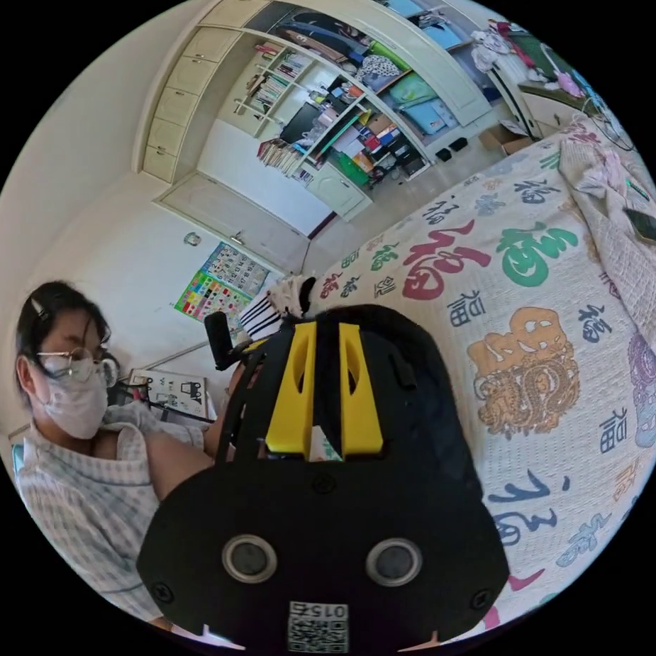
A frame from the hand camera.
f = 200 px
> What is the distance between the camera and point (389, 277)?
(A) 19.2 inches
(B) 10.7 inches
A
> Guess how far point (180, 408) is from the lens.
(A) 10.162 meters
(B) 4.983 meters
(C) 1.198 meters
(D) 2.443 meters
C
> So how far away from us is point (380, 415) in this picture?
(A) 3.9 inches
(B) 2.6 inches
B
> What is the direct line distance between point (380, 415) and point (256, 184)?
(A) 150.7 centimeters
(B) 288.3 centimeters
B
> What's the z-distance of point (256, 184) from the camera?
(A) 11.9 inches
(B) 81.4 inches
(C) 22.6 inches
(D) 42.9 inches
B
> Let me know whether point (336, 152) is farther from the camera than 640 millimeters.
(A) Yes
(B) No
A
